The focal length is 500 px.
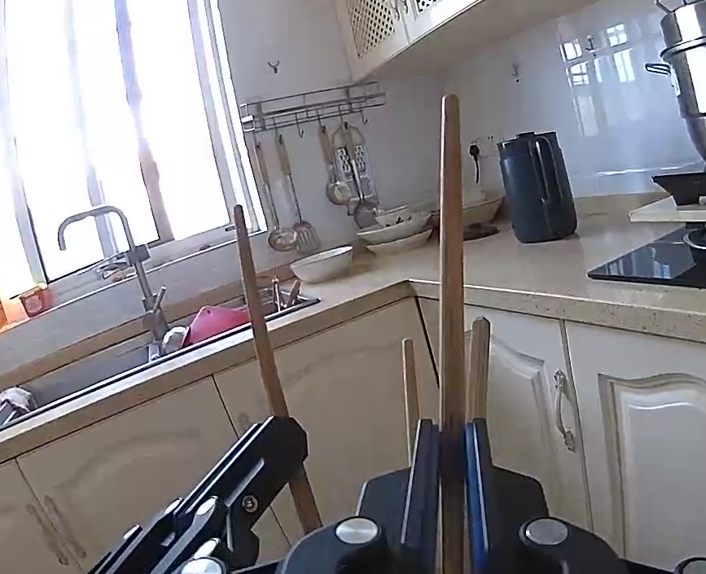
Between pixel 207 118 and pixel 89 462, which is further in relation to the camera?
pixel 207 118

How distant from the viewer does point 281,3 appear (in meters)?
1.39

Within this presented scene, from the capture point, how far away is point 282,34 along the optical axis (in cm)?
140.7

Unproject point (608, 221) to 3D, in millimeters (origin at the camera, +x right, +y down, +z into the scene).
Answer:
(548, -148, 979)

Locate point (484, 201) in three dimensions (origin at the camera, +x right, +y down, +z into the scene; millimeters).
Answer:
(383, -257, 1436)

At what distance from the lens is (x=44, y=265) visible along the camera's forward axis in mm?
1283

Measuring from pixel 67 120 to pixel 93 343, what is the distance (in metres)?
0.66

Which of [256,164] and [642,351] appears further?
[256,164]

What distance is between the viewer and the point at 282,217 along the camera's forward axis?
57.38 inches

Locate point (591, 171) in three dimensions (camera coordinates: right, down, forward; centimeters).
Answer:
(61.2, -31.1, 117.9)

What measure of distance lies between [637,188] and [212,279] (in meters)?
1.15

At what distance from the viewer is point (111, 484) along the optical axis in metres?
0.77

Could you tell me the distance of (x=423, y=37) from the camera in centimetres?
111.4

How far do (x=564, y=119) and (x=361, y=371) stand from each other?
85.5cm

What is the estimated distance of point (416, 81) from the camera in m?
1.57

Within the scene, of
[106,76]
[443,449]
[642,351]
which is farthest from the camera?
[106,76]

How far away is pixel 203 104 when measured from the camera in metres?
1.44

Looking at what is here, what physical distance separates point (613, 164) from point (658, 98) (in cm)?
22.8

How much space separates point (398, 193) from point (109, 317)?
0.95 metres

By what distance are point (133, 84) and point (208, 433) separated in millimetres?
1078

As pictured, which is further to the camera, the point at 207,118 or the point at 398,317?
the point at 207,118

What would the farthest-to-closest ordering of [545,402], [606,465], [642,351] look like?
[545,402]
[606,465]
[642,351]

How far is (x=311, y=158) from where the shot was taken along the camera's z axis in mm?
1472
